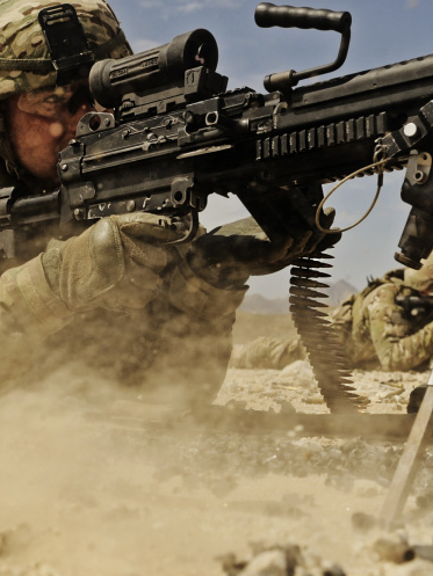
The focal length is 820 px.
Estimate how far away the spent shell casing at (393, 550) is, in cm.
54.1
